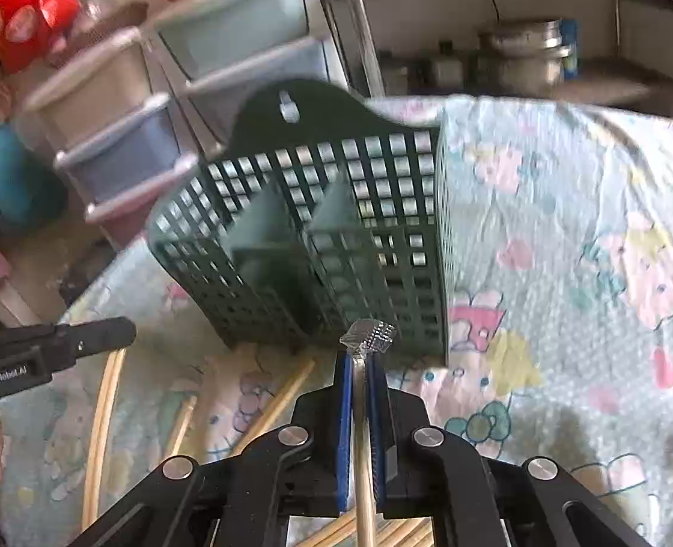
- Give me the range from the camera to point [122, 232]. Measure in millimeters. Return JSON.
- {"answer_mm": 818}
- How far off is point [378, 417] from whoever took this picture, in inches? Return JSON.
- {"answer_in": 3.5}
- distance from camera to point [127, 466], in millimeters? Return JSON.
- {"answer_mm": 216}
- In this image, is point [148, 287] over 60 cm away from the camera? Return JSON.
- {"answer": false}
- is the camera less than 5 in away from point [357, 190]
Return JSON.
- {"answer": false}
